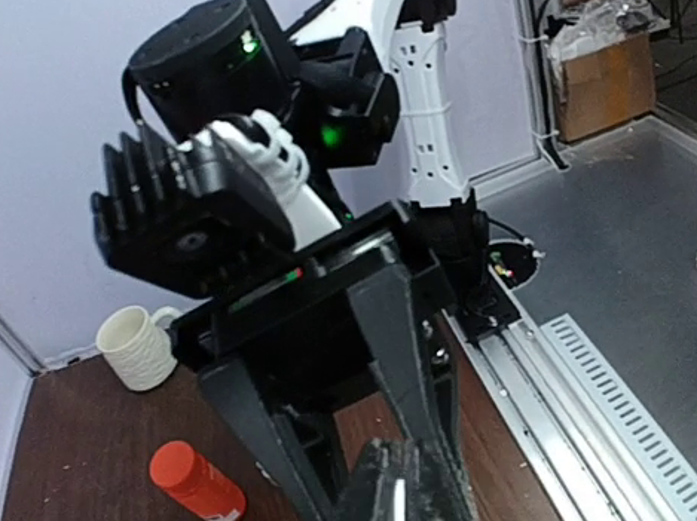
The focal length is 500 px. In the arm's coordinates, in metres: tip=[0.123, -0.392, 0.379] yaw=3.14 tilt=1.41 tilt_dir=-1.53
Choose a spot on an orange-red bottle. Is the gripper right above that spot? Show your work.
Orange-red bottle: at (180, 469)
Going straight down, the gripper lands at: (403, 462)
Error right in the picture ≈ -0.284 m
Error up in the picture ≈ 0.135 m
Picture right, in the arm's axes = (cos(yaw), sin(yaw)) = (cos(3.14), sin(3.14)) = (-1.000, 0.002)
Picture up, in the arm's axes = (-sin(yaw), cos(yaw)) = (-0.002, -1.000)
Move = error right * picture right + error up * picture up = -0.284 * (-1.000, 0.002) + 0.135 * (-0.002, -1.000) = (0.284, -0.136) m
New position = tip + move = (0.123, -0.392) + (0.284, -0.136) = (0.407, -0.528) m
Length of the move = sqrt(0.284^2 + (-0.136)^2) = 0.315 m
Lined up (within 0.02 m)? 0.315 >= 0.02, so no
